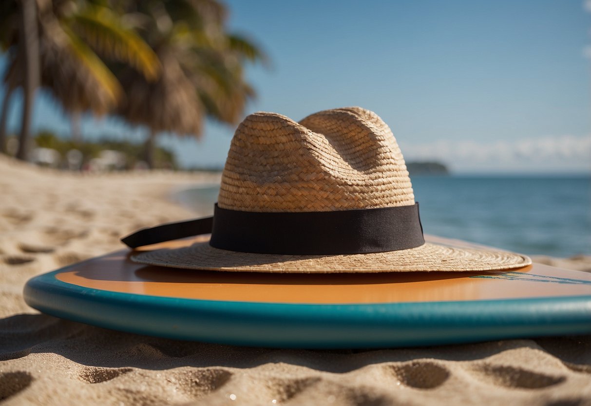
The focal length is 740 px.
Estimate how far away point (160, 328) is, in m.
0.604
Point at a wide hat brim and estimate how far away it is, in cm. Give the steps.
Position in the image: (337, 263)
Edge pixels: (130, 256), (529, 260)
Size in pixels = sqrt((529 - 130)^2 + (260 - 256)^2) = 399 px
Physical size: about 36.5 cm
Depth = focal length * physical size / size in pixels = 740 * 36.5 / 399 = 67.7 cm
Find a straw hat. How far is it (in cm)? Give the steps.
Position in the image: (315, 205)
Edge pixels: (126, 237), (528, 258)
Size in pixels = sqrt((528 - 126)^2 + (258 - 237)^2) = 403 px
Physical size: about 37.4 cm
Depth = focal length * physical size / size in pixels = 740 * 37.4 / 403 = 68.7 cm
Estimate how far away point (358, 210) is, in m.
0.665
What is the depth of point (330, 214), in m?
0.661
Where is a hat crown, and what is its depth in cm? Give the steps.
Position in the image: (315, 164)
Edge pixels: (224, 167), (404, 162)
Size in pixels = sqrt((404 - 224)^2 + (167 - 162)^2) = 180 px
Physical size: about 17.0 cm
Depth = focal length * physical size / size in pixels = 740 * 17.0 / 180 = 69.9 cm
